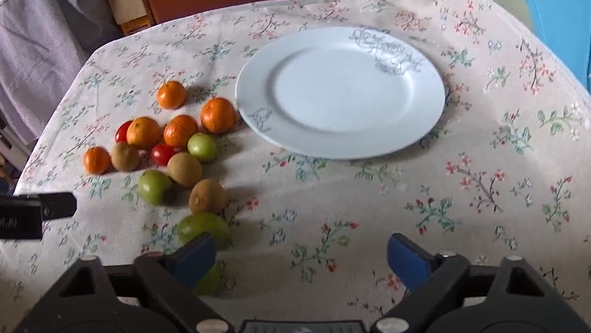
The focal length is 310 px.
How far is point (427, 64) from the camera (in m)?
0.29
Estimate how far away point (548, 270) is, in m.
0.16
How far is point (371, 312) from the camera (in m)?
0.17
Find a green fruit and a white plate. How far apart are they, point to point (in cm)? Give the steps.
Green fruit: at (202, 147), depth: about 24.4 cm
White plate: at (334, 93), depth: about 29.0 cm
Offset in the image plane: about 12.7 cm
Depth offset = 29.0 - 24.4 = 4.6 cm
Straight-line distance = sqrt(offset in the image plane^2 + depth offset^2) = sqrt(12.7^2 + 4.6^2) = 13.5 cm
